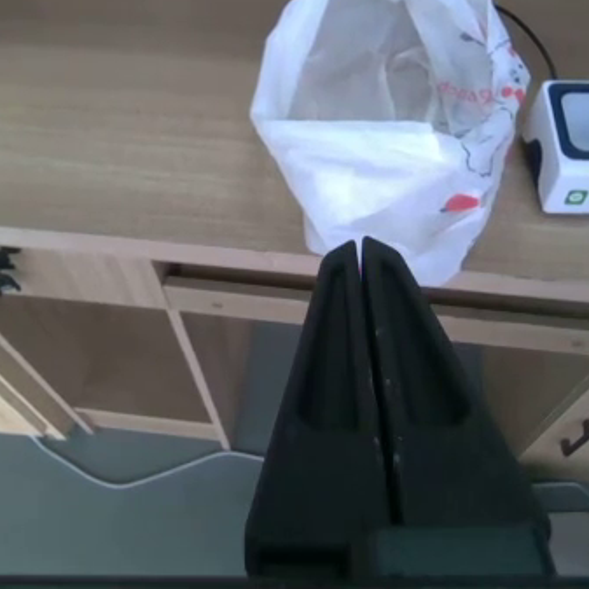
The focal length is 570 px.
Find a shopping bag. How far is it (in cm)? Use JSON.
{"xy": [381, 102], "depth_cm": 53.2}
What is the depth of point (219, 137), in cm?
53.3
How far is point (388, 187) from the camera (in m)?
0.400
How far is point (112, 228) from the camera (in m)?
0.474
